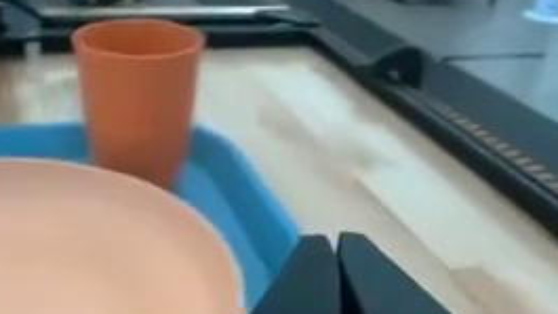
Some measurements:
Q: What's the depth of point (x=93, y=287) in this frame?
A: about 34.5cm
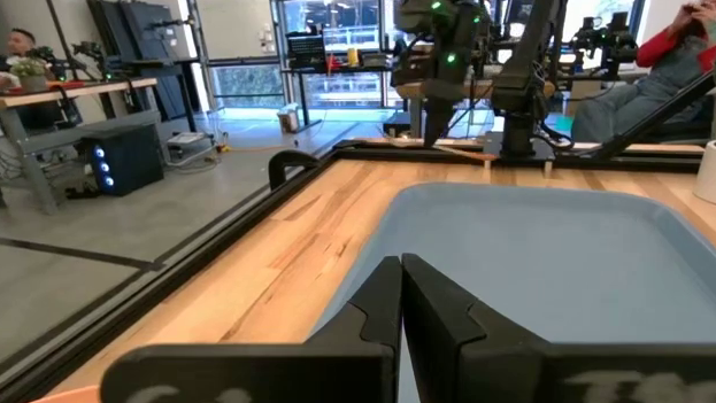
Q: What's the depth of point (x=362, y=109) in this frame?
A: about 414.9cm
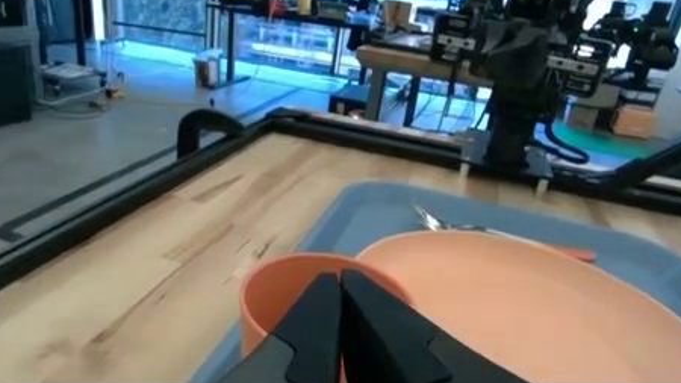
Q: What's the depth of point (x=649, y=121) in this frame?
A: about 372.5cm
